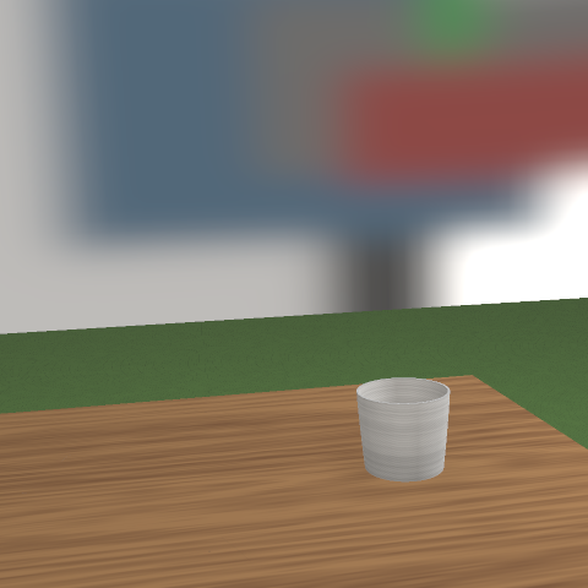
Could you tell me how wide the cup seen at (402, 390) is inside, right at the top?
~7.1 centimetres

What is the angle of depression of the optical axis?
~8°

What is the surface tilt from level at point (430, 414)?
~86°

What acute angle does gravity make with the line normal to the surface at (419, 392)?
~86°

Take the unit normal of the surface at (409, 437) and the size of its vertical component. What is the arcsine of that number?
~5°

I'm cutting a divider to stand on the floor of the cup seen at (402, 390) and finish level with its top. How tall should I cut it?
~5.8 centimetres

